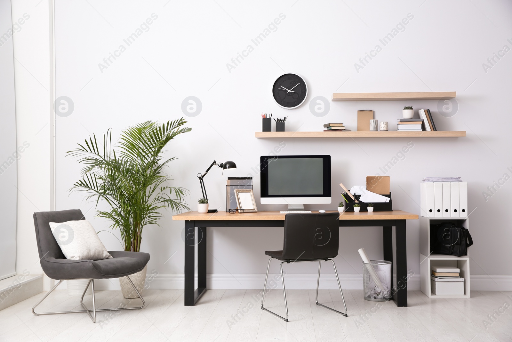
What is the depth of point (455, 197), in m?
3.17
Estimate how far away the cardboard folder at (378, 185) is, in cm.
333.4
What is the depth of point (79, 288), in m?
3.28
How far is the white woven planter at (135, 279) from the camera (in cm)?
322.5
